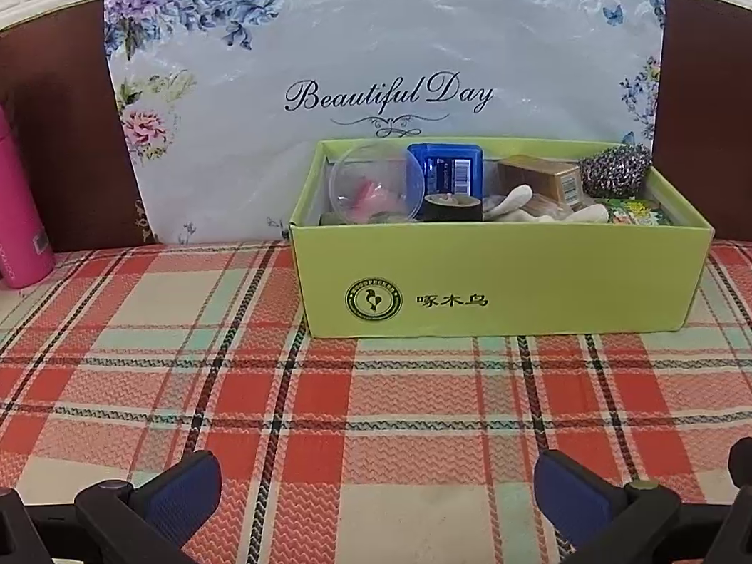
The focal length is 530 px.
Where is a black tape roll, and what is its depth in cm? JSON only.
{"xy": [440, 209], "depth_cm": 36.9}
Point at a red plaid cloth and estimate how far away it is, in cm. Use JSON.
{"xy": [377, 466], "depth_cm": 28.7}
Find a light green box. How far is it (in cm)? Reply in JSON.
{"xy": [369, 279], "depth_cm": 33.6}
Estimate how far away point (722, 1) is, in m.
0.34
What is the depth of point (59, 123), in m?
0.43
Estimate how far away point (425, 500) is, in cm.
26.7
